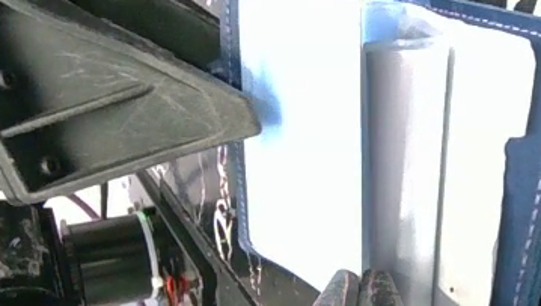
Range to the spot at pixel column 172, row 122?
21.3 cm
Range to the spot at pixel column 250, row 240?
24.9 cm
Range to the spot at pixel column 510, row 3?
13.8 cm
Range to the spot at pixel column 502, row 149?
12.9 cm
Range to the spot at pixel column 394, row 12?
15.8 cm
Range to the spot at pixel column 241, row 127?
20.8 cm
